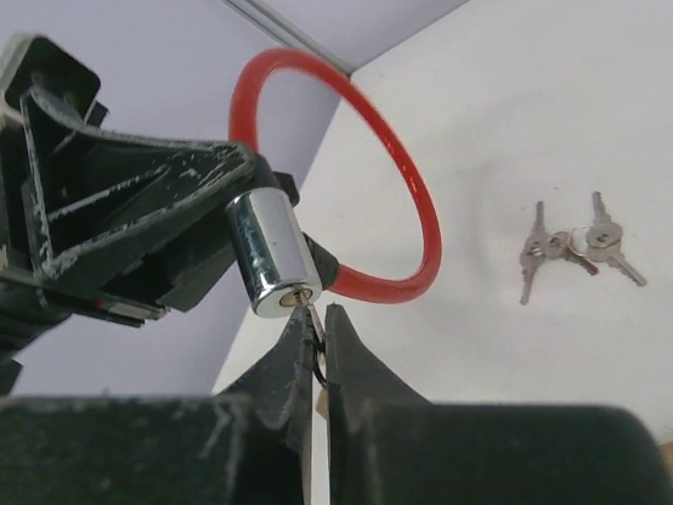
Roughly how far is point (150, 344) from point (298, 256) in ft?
2.171

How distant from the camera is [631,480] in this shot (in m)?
0.031

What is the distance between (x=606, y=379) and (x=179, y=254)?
0.229 metres

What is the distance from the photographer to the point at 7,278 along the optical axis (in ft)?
0.532

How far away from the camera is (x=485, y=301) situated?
348 mm

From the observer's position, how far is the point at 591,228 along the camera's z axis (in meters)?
0.301

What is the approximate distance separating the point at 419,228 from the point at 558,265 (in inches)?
6.40

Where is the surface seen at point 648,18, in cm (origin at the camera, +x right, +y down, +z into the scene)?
(22.4, -16.8, 34.5)

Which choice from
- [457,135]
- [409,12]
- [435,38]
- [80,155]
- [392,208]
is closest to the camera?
[80,155]

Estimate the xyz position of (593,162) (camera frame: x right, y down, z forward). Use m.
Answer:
(0.175, -0.061, 0.325)

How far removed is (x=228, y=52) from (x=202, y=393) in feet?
1.881

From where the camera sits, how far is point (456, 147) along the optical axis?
0.468m

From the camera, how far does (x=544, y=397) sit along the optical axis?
278mm

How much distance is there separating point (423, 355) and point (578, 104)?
0.226 meters

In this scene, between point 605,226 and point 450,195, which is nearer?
point 605,226

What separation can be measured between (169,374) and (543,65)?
0.670 m

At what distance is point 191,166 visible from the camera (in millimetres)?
172

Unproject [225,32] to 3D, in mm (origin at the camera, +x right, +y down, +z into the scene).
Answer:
(-187, -368, 790)

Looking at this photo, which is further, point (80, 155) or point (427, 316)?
point (427, 316)

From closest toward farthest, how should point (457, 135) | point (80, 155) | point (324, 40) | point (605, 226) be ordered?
point (80, 155)
point (605, 226)
point (457, 135)
point (324, 40)

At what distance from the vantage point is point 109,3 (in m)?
0.699

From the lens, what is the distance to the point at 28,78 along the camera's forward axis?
0.764 ft

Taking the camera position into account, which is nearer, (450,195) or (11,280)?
(11,280)
